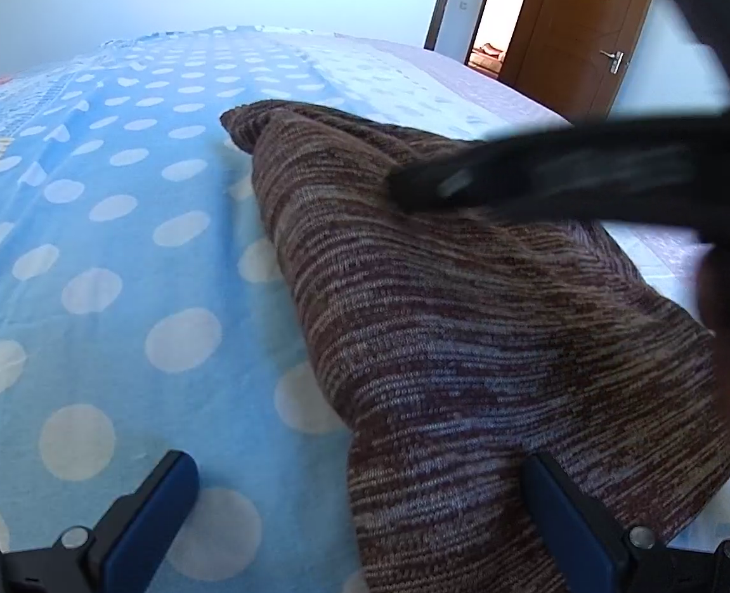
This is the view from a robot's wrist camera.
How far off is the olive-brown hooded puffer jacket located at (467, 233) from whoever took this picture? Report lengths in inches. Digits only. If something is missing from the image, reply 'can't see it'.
can't see it
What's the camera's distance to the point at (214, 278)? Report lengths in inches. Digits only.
6.4
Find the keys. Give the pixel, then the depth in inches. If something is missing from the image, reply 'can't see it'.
can't see it
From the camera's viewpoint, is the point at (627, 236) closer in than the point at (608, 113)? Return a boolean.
true
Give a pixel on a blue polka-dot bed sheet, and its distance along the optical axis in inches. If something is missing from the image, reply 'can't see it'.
(69, 267), 5.9 inches
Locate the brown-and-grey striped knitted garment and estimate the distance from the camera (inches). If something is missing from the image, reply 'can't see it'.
(467, 356), 4.4 inches
